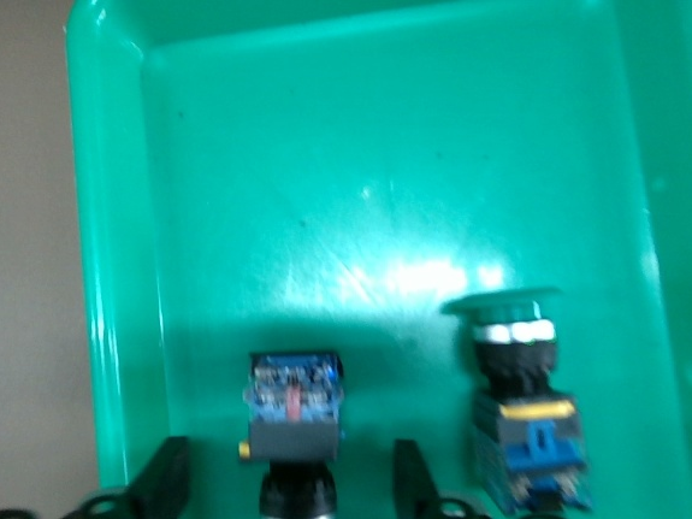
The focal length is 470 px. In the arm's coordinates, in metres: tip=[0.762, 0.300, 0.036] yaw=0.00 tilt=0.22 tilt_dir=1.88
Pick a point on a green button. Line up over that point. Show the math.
Green button: pixel (294, 440)
Where the gripper would land: (297, 454)
Offset right in the picture ≈ -0.002 m
Offset up in the picture ≈ 0.005 m
Picture right, in the arm's axes = (cos(yaw), sin(yaw)) = (cos(0.00), sin(0.00)) = (1.000, 0.000)
Picture up, in the arm's axes = (-sin(yaw), cos(yaw)) = (0.000, 1.000)
Move = offset right · picture right + offset up · picture up = -0.002 · (1.000, 0.000) + 0.005 · (0.000, 1.000) = (-0.002, 0.005) m
New position = tip + move = (0.762, 0.300) + (-0.002, 0.005) = (0.760, 0.305) m
Length of the move = √((-0.002)² + 0.005²) = 0.005 m
Lined up before moving (within 0.02 m)? 0.005 < 0.02, so yes
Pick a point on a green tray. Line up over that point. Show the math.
Green tray: pixel (394, 146)
Where the gripper would land: (297, 454)
Offset right in the picture ≈ 0.041 m
Offset up in the picture ≈ 0.127 m
Picture right, in the arm's axes = (cos(yaw), sin(yaw)) = (cos(0.00), sin(0.00)) = (1.000, 0.000)
Picture up, in the arm's axes = (-sin(yaw), cos(yaw)) = (0.000, 1.000)
Move = offset right · picture right + offset up · picture up = 0.041 · (1.000, 0.000) + 0.127 · (0.000, 1.000) = (0.041, 0.127) m
New position = tip + move = (0.762, 0.300) + (0.041, 0.127) = (0.803, 0.427) m
Length of the move = √(0.041² + 0.127²) = 0.133 m
Lined up before moving (within 0.02 m)? 0.133 ≥ 0.02, so no
